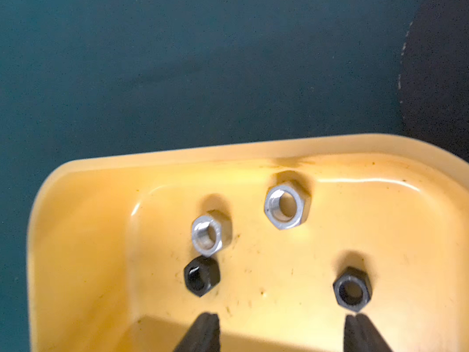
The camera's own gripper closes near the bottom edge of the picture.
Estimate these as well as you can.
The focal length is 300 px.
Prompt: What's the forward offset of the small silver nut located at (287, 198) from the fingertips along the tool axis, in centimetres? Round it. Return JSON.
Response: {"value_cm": 8}

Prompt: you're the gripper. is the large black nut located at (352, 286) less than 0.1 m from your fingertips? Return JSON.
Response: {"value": true}

